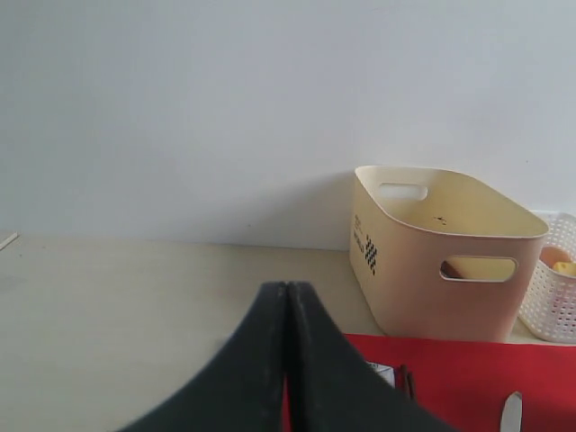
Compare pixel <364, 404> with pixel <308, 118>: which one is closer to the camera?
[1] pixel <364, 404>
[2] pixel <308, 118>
1
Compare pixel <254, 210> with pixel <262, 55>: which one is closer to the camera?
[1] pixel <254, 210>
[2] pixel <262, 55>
2
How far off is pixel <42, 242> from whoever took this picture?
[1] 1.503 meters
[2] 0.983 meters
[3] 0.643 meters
3
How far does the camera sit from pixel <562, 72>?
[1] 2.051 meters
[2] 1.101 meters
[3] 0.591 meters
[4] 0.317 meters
3
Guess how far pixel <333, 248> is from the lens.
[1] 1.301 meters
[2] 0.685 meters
2
